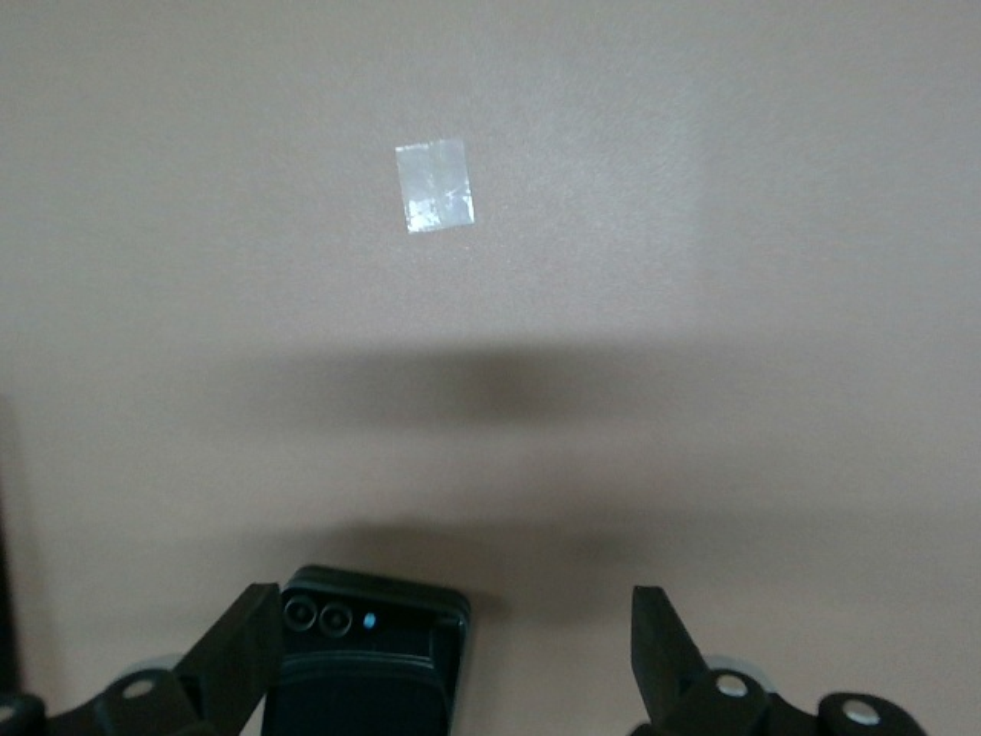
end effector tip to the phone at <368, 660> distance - 3 inches.
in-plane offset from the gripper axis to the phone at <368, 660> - Left: 1 inch, down: 2 inches.
